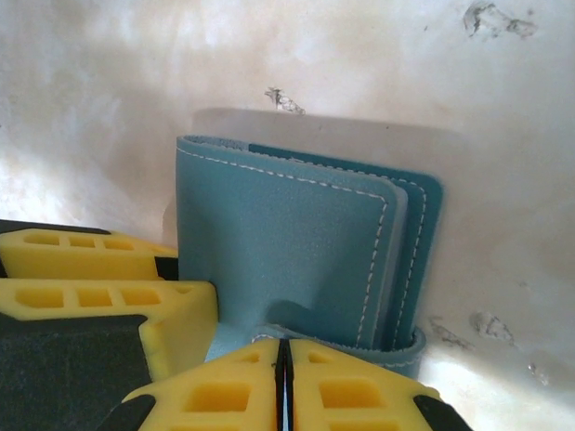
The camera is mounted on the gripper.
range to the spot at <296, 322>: 4.0 inches
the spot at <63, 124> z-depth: 6.5 inches
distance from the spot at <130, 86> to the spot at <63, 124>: 2.0 inches
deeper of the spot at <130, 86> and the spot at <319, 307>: the spot at <130, 86>
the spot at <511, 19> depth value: 3.0 inches
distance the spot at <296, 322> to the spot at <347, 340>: 0.6 inches
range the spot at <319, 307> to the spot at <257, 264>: 0.8 inches
